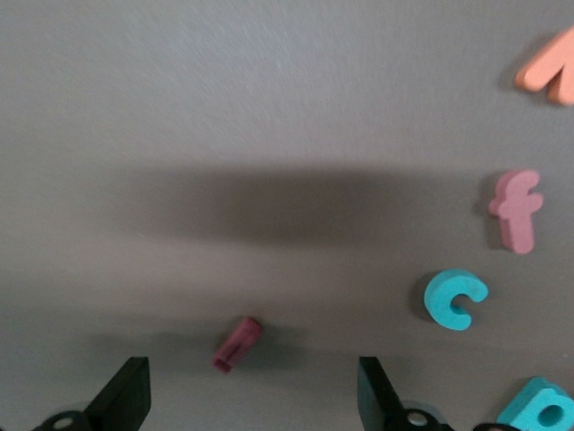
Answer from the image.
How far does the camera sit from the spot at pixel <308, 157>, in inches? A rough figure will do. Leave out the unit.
6
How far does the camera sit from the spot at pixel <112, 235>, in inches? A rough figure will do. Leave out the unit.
6
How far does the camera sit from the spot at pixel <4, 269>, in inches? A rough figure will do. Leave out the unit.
6
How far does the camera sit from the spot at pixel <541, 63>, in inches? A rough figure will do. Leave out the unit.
6
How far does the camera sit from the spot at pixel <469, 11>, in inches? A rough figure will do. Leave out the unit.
6
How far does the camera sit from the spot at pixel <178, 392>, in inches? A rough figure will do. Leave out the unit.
7
